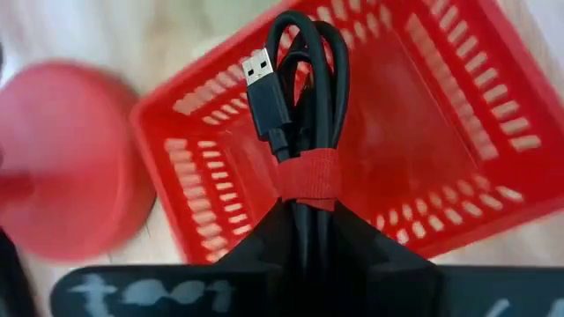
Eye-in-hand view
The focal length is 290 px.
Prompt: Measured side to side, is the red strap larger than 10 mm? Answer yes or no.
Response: Yes.

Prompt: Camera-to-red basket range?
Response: Around 151 mm.

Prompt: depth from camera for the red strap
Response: Around 89 mm.

